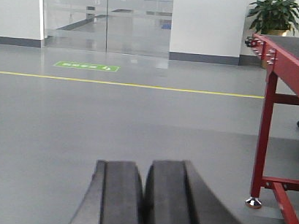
How far back from the lens is point (43, 191), in cm? 173
I'd like to know which is nearer the camera: point (128, 206) or point (275, 153). point (128, 206)
Depth of point (151, 103) minus depth of point (127, 190), in cm? 292
From where this photo was taken, how far away is point (211, 140), in cm? 241
what is distance of point (279, 180) to the camera
I need it in cm. 171
Please compute the straight-line distance between point (275, 153) and point (127, 190). I need it in cm. 236
